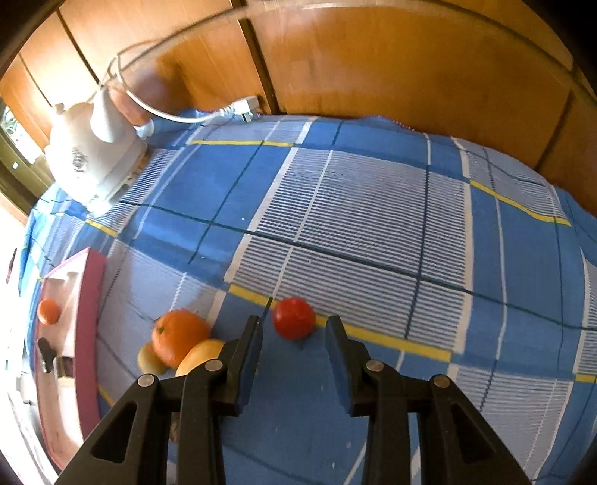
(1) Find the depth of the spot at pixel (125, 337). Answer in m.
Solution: about 0.160m
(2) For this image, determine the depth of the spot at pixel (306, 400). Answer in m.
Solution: about 0.123m
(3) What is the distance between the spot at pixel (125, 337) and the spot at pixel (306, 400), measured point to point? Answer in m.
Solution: about 0.168m
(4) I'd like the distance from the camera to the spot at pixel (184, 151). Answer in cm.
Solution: about 25.9cm
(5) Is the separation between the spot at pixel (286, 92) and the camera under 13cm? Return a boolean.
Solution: false
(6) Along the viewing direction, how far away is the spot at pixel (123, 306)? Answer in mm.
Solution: about 174mm
